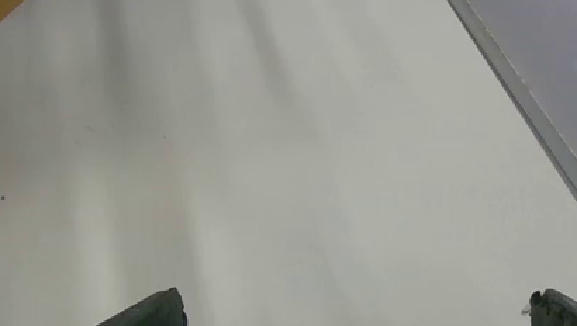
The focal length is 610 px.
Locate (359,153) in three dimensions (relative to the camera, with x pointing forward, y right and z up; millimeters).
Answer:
(338, 40, 5)

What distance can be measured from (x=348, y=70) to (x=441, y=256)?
14.8cm

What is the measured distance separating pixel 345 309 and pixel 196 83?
0.164 meters

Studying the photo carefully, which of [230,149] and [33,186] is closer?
[33,186]

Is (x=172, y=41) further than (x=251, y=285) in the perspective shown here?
Yes

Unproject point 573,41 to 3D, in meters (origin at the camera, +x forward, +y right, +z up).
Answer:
(0.423, 0.203, 0.087)

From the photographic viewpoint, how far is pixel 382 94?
37.9 centimetres

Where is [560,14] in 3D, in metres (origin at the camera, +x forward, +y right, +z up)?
(0.435, 0.198, 0.108)

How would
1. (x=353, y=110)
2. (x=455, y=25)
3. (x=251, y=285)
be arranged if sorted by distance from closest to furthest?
(x=251, y=285)
(x=353, y=110)
(x=455, y=25)

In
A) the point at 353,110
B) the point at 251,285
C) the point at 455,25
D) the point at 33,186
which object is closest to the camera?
the point at 251,285

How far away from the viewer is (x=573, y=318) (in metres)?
0.112

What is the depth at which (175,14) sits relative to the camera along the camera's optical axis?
404 mm

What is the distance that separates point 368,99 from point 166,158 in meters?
0.129

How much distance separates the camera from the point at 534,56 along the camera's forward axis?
46.1 cm

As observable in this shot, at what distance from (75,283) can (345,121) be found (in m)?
0.172

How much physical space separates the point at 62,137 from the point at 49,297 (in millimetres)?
93

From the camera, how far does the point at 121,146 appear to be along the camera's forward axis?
31.6 centimetres

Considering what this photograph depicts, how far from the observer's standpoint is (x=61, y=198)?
28.7 centimetres

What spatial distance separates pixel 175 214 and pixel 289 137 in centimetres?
8.2

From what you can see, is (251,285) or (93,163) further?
(93,163)

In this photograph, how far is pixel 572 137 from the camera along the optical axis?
1.384 feet

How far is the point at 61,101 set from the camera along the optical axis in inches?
13.12

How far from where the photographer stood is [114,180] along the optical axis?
0.300 meters
